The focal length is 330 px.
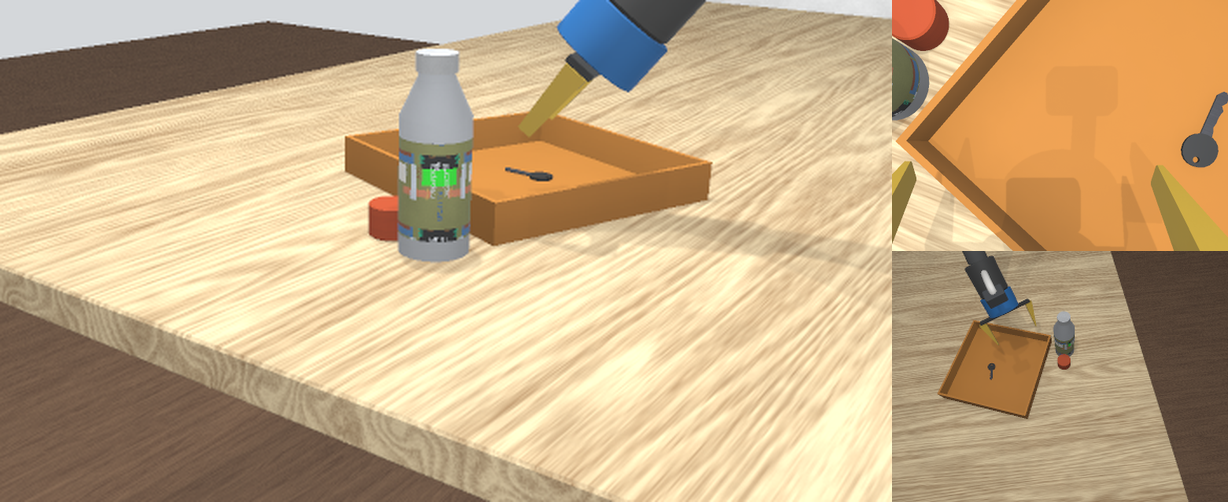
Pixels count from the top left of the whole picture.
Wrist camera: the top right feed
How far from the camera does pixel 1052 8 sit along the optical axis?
0.714ft

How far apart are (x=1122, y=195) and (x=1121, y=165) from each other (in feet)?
0.063

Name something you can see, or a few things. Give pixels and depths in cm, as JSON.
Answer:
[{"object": "tray", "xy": [1130, 103], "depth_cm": 21.3}, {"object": "key", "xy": [1204, 139], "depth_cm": 20.9}, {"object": "cylinder", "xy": [914, 16], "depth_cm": 19.5}]

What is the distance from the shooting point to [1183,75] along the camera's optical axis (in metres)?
0.214

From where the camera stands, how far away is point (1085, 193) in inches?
8.28

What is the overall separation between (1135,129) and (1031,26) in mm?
96

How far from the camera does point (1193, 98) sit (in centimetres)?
21.3

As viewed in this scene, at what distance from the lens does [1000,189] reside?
21.1 centimetres

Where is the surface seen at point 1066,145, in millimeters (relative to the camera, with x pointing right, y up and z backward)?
(4, -13, -212)

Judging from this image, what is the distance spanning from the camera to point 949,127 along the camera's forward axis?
0.701ft

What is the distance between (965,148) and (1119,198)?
0.348 feet

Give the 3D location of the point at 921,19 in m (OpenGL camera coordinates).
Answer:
(-0.085, 0.065, -0.195)

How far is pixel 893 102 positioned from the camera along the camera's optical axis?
18.3 cm

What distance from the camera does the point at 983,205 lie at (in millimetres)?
190

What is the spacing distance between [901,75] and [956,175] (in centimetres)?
6.8
